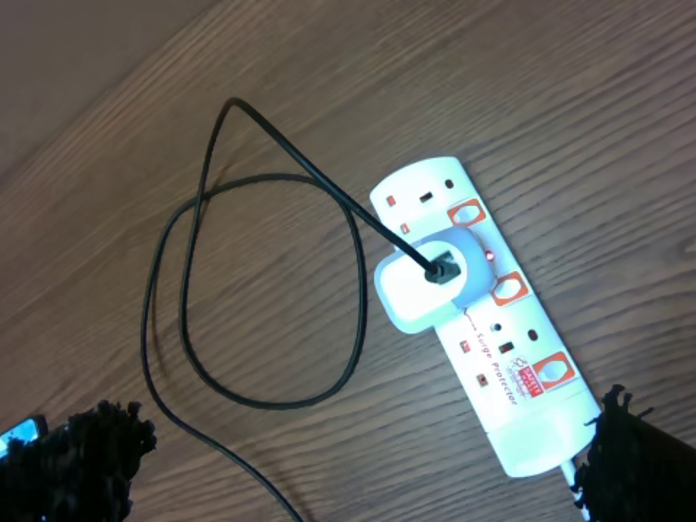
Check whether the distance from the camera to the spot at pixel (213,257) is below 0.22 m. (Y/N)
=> N
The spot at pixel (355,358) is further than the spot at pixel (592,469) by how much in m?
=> roughly 0.253 m
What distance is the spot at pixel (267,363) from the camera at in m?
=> roughly 0.379 m
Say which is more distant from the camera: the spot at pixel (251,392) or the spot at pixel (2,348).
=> the spot at pixel (2,348)
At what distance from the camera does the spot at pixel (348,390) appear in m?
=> roughly 0.348 m
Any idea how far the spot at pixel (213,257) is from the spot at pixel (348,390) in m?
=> roughly 0.166 m
